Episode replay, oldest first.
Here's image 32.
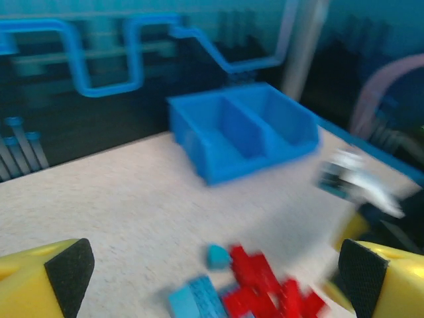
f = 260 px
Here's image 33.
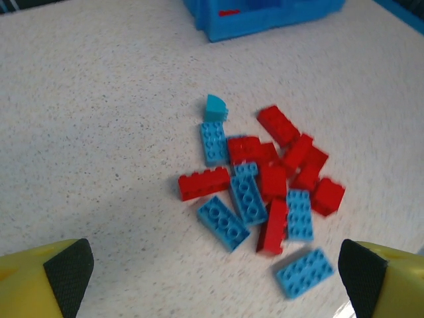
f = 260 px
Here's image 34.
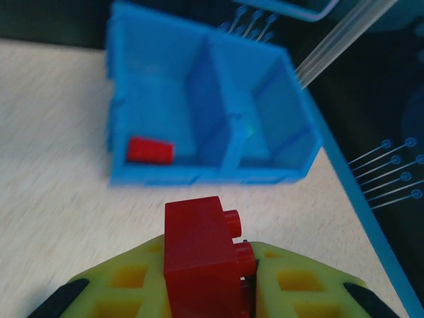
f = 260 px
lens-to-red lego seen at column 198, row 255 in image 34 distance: 7 cm
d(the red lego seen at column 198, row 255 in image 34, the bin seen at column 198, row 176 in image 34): 28 cm
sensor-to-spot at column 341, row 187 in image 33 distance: 33 cm
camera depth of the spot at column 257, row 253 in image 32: 42 cm
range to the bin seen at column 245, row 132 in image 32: 61 cm
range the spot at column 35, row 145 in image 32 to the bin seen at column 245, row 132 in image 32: 46 cm
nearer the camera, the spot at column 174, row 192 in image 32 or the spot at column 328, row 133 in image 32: The spot at column 174, row 192 in image 32
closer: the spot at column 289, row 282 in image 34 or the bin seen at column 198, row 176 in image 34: The spot at column 289, row 282 in image 34
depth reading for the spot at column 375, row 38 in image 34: 53 cm
